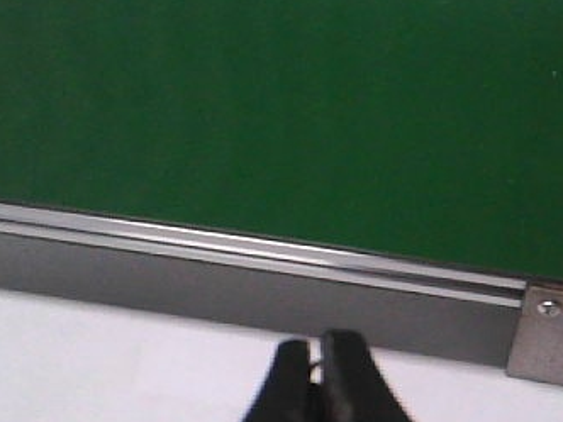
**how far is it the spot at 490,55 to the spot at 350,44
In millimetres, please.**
Estimated: 58mm.

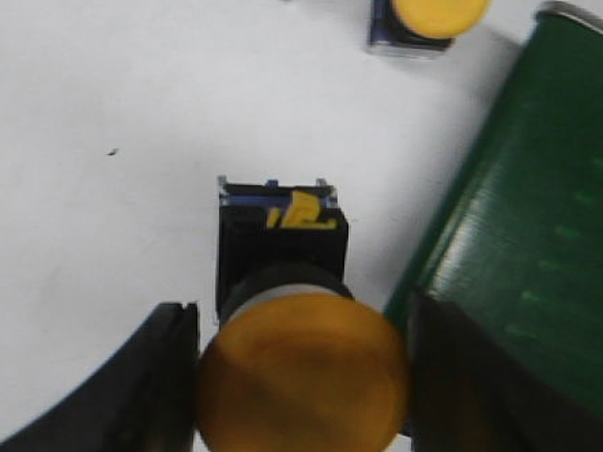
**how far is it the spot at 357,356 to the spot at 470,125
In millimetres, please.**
Estimated: 239mm.

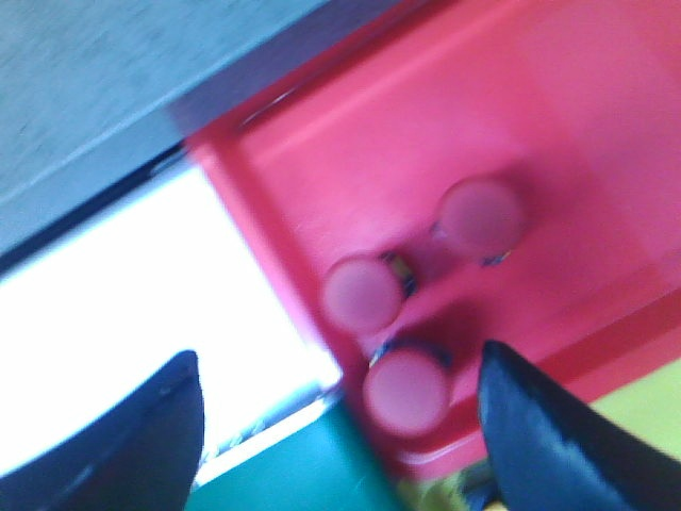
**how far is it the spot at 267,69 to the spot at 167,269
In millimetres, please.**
Estimated: 151mm.

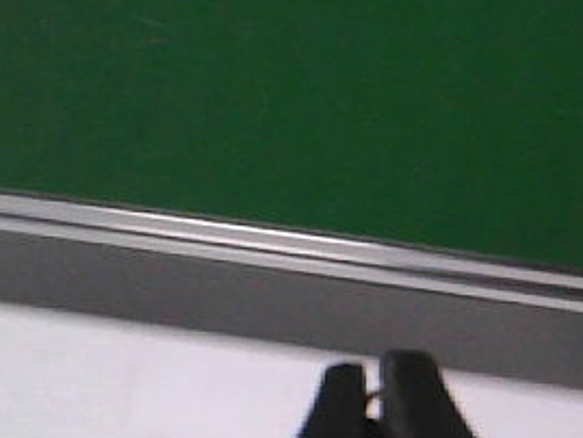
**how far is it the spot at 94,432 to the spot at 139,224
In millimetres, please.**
Estimated: 79mm.

